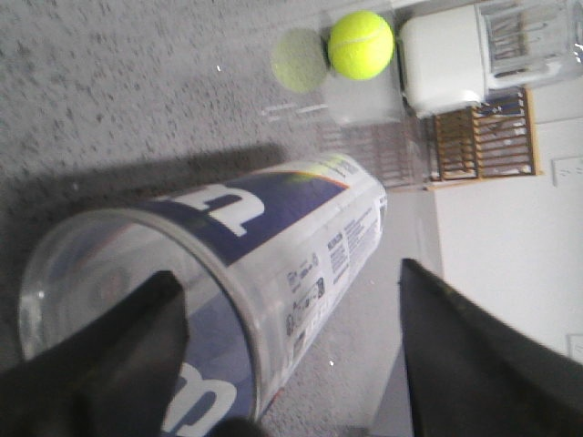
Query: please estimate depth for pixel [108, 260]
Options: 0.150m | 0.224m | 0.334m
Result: 0.150m
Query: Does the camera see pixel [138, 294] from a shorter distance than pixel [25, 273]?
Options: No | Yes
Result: Yes
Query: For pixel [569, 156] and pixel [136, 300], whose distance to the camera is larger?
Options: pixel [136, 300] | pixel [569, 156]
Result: pixel [569, 156]
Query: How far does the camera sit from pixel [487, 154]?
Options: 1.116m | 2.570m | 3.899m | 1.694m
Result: 1.116m
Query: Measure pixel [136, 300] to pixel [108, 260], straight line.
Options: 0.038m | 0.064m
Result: 0.064m
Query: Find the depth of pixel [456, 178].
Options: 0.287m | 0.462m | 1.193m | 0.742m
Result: 1.193m
